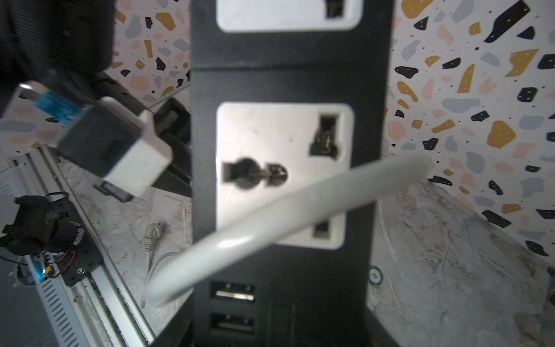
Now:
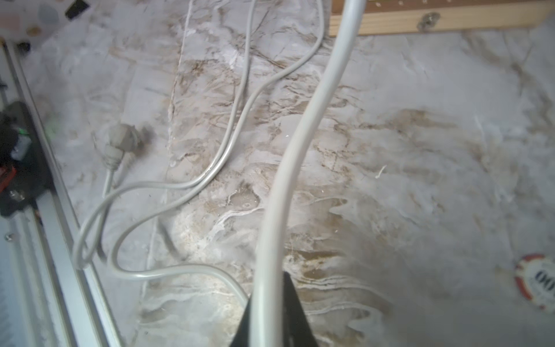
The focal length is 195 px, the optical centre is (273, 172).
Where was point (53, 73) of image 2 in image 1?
[90, 177]
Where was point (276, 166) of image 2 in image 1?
hidden
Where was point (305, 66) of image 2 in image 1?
hidden
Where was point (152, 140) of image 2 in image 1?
[173, 230]
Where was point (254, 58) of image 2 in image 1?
hidden
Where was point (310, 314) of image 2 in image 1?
hidden
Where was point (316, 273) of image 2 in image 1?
hidden
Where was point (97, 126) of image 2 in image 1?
[132, 220]
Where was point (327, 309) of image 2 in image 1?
hidden
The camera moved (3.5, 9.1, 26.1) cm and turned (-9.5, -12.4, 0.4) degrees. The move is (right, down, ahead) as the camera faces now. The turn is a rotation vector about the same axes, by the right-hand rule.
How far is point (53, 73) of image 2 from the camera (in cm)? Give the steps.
In image 1: (90, 177)
Lens distortion: small, but non-square pixels can throw off triangulation
Depth by eye: about 35.8 cm
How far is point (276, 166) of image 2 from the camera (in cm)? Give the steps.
In image 1: hidden, so can't triangulate
Depth by eye: about 22.9 cm
